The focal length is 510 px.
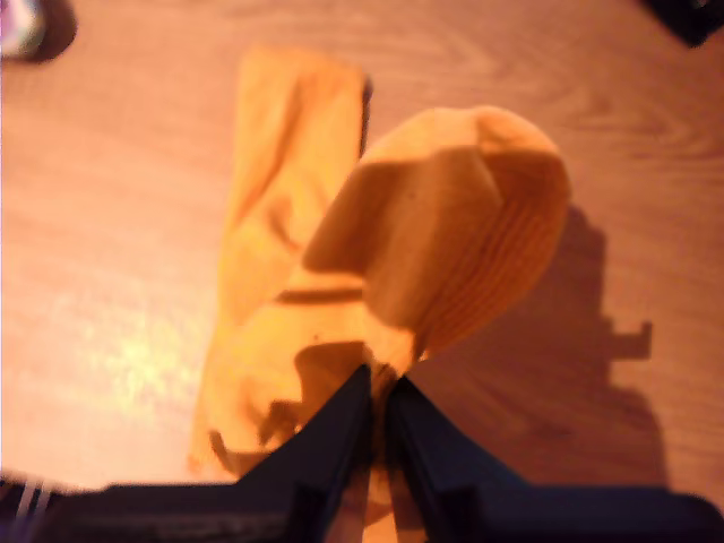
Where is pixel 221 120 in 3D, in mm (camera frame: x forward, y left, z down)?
(284, 82, -85)

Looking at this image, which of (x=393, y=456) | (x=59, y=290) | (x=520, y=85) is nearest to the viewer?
(x=393, y=456)

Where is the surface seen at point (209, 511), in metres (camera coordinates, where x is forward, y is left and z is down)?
(0.054, 0.017, 0.025)

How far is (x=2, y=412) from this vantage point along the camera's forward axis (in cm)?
25.9

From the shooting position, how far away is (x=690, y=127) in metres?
0.32

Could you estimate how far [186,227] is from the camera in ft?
0.91

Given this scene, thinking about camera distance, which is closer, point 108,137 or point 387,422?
point 387,422

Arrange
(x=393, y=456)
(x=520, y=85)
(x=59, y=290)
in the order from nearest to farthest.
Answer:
(x=393, y=456) < (x=59, y=290) < (x=520, y=85)

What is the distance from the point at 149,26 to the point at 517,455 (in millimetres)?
315

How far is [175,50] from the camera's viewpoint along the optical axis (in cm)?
28.3

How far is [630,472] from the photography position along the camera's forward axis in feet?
0.99

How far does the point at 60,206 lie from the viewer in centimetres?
26.9

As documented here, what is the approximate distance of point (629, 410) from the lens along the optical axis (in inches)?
11.99

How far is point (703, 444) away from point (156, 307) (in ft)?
1.07

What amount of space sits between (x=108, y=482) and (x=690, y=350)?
0.34 m

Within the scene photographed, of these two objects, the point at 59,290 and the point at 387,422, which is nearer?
the point at 387,422

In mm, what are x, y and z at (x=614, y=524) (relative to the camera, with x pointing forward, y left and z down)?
(52, -25, 25)

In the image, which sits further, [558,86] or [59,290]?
[558,86]

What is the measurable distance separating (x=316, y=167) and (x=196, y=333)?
0.11 meters

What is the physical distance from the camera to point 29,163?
26.9 cm

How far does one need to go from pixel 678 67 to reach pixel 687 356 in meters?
0.18

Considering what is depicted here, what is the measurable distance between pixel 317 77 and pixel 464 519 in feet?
0.87

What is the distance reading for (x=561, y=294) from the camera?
0.30m
